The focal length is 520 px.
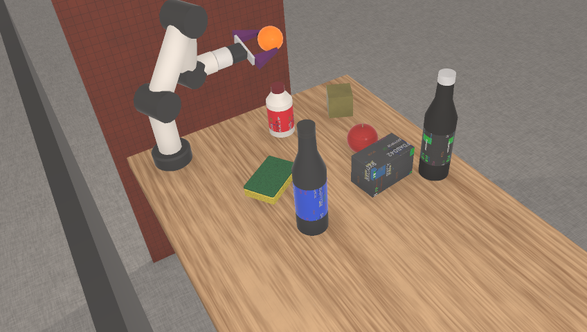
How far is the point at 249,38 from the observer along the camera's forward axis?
1.278 metres

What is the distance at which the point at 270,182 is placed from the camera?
103.1cm

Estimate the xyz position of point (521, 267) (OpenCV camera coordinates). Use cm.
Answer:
(38.2, 17.0, 86.9)

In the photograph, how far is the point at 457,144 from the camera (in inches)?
89.60

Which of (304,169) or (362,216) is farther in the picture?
(362,216)

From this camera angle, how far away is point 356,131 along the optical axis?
108.5 cm

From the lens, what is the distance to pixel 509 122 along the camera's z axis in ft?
7.756

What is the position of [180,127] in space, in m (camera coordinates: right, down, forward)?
(-0.354, -0.120, 1.624)

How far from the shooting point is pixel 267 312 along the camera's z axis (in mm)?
836

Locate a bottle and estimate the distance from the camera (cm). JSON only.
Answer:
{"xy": [309, 182], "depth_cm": 86.6}

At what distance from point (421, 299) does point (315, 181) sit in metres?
0.256

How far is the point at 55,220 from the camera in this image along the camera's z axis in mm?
2089

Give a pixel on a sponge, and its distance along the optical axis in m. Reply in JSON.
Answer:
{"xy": [269, 180], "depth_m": 1.037}

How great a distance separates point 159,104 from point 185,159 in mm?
153

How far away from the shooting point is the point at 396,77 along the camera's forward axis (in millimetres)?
2722

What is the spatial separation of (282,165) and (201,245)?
0.776 ft

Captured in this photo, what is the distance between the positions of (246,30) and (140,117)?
1.517 ft

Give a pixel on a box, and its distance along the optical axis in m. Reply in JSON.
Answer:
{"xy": [381, 164], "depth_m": 0.985}

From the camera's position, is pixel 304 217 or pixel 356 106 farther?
pixel 356 106

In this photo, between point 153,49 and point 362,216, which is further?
point 153,49
